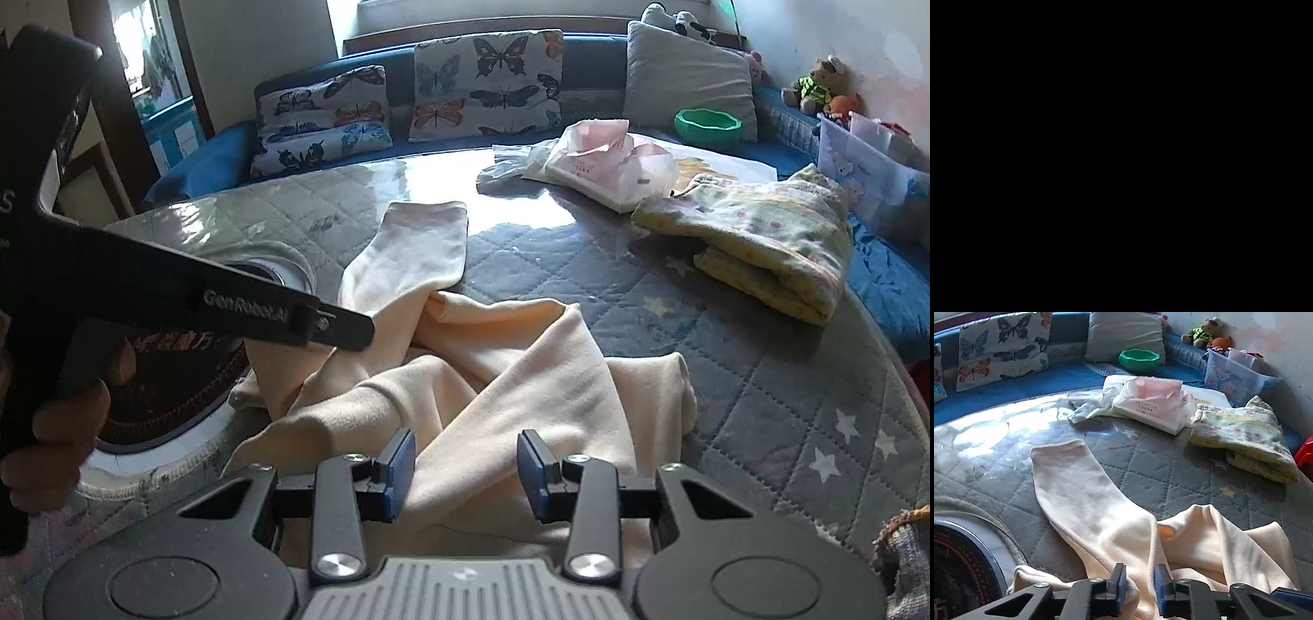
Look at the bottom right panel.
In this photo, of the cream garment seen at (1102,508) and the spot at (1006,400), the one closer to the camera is the cream garment seen at (1102,508).
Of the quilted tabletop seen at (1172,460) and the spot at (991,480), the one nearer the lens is the spot at (991,480).
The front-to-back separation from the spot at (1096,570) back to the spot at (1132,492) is 9.6 cm.
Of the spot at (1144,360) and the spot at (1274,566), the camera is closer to the spot at (1274,566).
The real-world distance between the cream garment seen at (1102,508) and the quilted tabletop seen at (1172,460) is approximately 13.7 cm.
